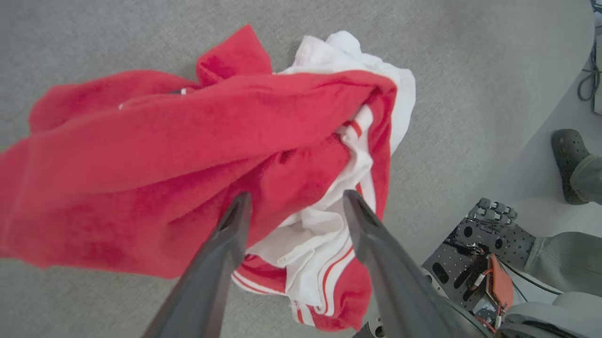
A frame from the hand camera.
Q1. please estimate depth for the spot at pixel (344, 41)
A1. 17.7 centimeters

Q2. If I drew a straight line from the spot at pixel (476, 78) to the spot at pixel (344, 41), how long would it be?
A2. 17.4 centimeters

Q3. What's the depth to the spot at pixel (256, 271)?
A3. 16.2 centimeters

